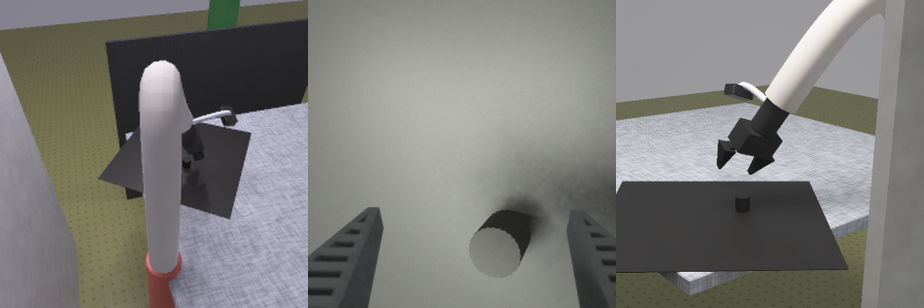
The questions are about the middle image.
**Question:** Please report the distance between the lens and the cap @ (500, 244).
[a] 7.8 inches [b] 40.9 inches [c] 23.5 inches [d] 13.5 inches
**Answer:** [a]

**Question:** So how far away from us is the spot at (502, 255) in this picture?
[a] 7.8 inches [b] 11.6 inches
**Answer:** [a]

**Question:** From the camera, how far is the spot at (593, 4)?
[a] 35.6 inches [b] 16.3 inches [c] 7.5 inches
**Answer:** [c]

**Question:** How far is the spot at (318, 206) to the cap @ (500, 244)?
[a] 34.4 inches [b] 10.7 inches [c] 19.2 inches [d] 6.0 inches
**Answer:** [d]

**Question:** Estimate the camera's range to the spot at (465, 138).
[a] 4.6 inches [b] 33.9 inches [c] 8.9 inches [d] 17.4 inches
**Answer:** [c]

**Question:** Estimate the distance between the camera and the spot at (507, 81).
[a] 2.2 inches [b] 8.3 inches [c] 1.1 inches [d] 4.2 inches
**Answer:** [b]

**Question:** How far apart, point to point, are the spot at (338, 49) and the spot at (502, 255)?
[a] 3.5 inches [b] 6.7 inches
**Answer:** [b]

